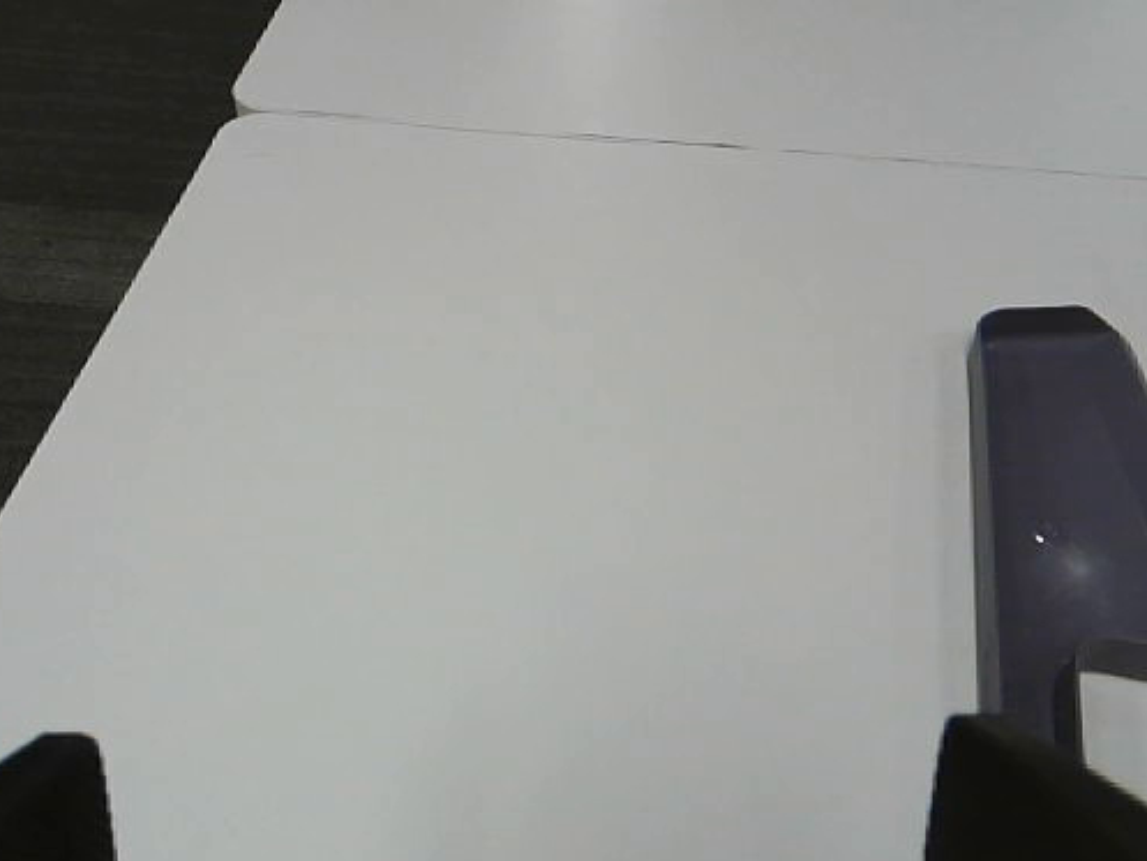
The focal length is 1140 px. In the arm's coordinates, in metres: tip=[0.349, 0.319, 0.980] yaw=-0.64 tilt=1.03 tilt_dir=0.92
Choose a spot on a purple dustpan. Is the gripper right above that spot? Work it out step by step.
Purple dustpan: at (1085, 520)
Spot straight below the gripper: below the image
Error right in the image ~ 0.256 m
Error up in the image ~ 0.246 m
Image right, in the arm's axes = (cos(yaw), sin(yaw)) = (cos(-0.64), sin(-0.64)) = (0.802, -0.597)
Image up, in the arm's axes = (-sin(yaw), cos(yaw)) = (0.597, 0.802)
Move = error right * image right + error up * image up = 0.256 * (0.802, -0.597) + 0.246 * (0.597, 0.802) = (0.352, 0.044) m
Target = tip + move = (0.349, 0.319) + (0.352, 0.044) = (0.701, 0.363) m
Length of the move = sqrt(0.352**2 + 0.044**2) = 0.355 m
Lined up (within 0.02 m)? 0.355 >= 0.02, so no
